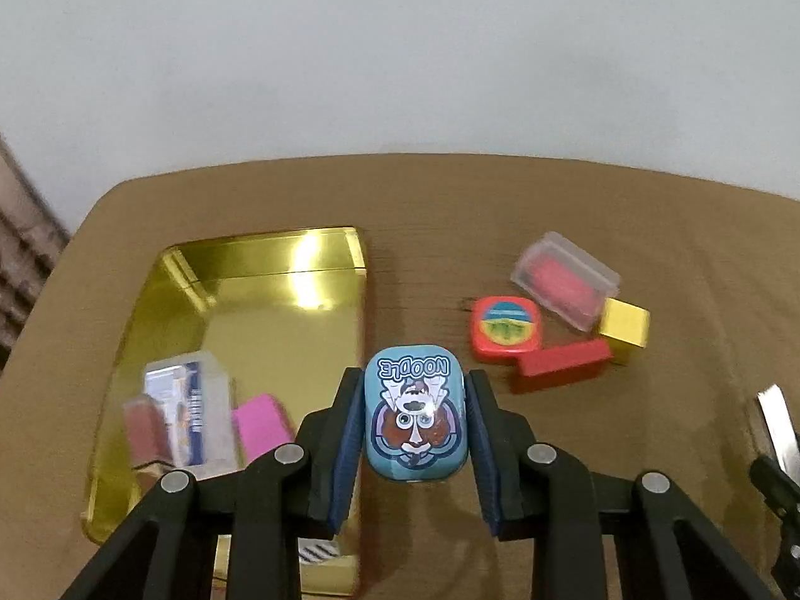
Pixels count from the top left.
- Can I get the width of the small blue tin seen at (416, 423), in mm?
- About 27 millimeters.
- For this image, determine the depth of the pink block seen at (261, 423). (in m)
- Somewhere near 0.214 meters.
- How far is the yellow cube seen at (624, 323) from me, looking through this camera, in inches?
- 9.3 inches, roughly.
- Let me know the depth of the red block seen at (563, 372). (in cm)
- Around 23.1 centimeters.
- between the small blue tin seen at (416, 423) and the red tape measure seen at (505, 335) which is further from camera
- Looks like the red tape measure.
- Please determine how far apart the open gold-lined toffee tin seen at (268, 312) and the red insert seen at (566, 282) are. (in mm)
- Roughly 232 millimeters.
